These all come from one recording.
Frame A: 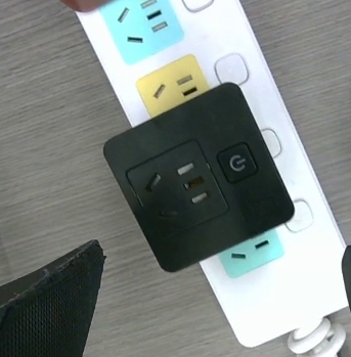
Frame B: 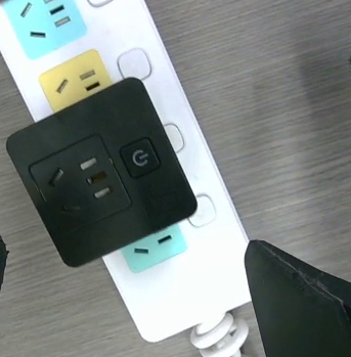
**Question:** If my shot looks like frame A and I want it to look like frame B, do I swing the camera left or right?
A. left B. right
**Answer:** B

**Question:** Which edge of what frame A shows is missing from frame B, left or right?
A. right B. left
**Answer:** B

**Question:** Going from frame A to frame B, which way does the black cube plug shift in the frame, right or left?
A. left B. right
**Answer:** A

